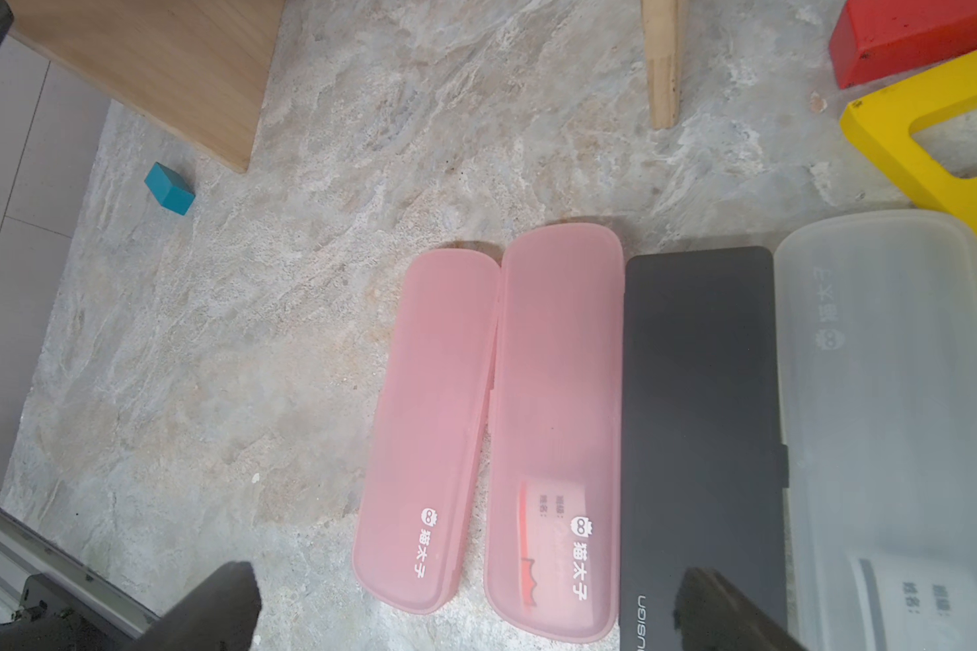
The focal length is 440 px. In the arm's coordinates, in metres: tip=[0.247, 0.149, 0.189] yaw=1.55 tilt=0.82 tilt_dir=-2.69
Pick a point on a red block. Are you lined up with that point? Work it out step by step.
Red block: pixel (931, 16)
Spot straight below the gripper: (600, 508)
Gap right in the image: about 0.163 m
Gap up in the image: about 0.208 m
Image right, in the arm's axes = (cos(yaw), sin(yaw)) = (cos(1.55), sin(1.55)) = (0.021, 1.000)
Image up, in the arm's axes = (-sin(yaw), cos(yaw)) = (-1.000, 0.021)
Move = gap right * image right + gap up * image up = 0.163 * (0.021, 1.000) + 0.208 * (-1.000, 0.021) = (-0.205, 0.167) m
Goal = tip + move = (0.247, 0.149) + (-0.205, 0.167) = (0.042, 0.316) m
Distance to move = sqrt((-0.205)^2 + 0.167^2) = 0.264 m
Lined up (within 0.02 m)? 0.264 >= 0.02, so no
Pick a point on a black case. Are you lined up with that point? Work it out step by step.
Black case: pixel (702, 449)
Spot straight below the gripper: (600, 508)
Gap right in the image: about 0.051 m
Gap up in the image: about 0.029 m
Image right, in the arm's axes = (cos(yaw), sin(yaw)) = (cos(1.55), sin(1.55)) = (0.021, 1.000)
Image up, in the arm's axes = (-sin(yaw), cos(yaw)) = (-1.000, 0.021)
Move = gap right * image right + gap up * image up = 0.051 * (0.021, 1.000) + 0.029 * (-1.000, 0.021) = (-0.028, 0.052) m
Goal = tip + move = (0.247, 0.149) + (-0.028, 0.052) = (0.219, 0.201) m
Distance to move = sqrt((-0.028)^2 + 0.052^2) = 0.059 m
Lined up (within 0.02 m)? 0.059 >= 0.02, so no
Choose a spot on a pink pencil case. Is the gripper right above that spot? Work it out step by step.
Pink pencil case: pixel (552, 564)
Spot straight below the gripper: (600, 508)
Gap right in the image: about -0.027 m
Gap up in the image: about -0.029 m
Image right, in the arm's axes = (cos(yaw), sin(yaw)) = (cos(1.55), sin(1.55)) = (0.021, 1.000)
Image up, in the arm's axes = (-sin(yaw), cos(yaw)) = (-1.000, 0.021)
Move = gap right * image right + gap up * image up = -0.027 * (0.021, 1.000) + (-0.029) * (-1.000, 0.021) = (0.028, -0.028) m
Goal = tip + move = (0.247, 0.149) + (0.028, -0.028) = (0.275, 0.121) m
Distance to move = sqrt(0.028^2 + (-0.028)^2) = 0.040 m
Lined up (within 0.02 m)? 0.040 >= 0.02, so no
